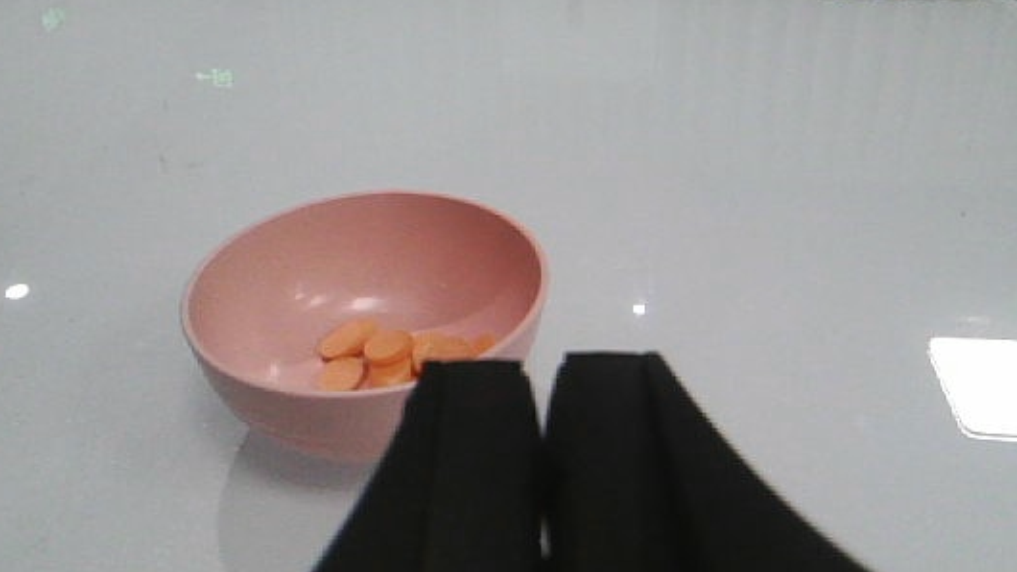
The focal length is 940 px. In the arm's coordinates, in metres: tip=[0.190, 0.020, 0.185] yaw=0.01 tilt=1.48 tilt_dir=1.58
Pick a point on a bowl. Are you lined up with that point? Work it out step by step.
Bowl: at (413, 260)
Where the gripper would land, going straight down: (544, 429)
Offset right in the picture ≈ -0.059 m
Offset up in the picture ≈ 0.274 m
Picture right, in the arm's axes = (cos(yaw), sin(yaw)) = (cos(0.01), sin(0.01)) = (1.000, 0.010)
Picture up, in the arm's axes = (-sin(yaw), cos(yaw)) = (-0.010, 1.000)
Move = offset right × picture right + offset up × picture up = -0.059 × (1.000, 0.010) + 0.274 × (-0.010, 1.000) = (-0.062, 0.273) m
New position = tip + move = (0.190, 0.020) + (-0.062, 0.273) = (0.128, 0.293) m
Length of the move = √((-0.062)² + 0.273²) = 0.280 m
Lined up (within 0.02 m)? 0.280 ≥ 0.02, so no
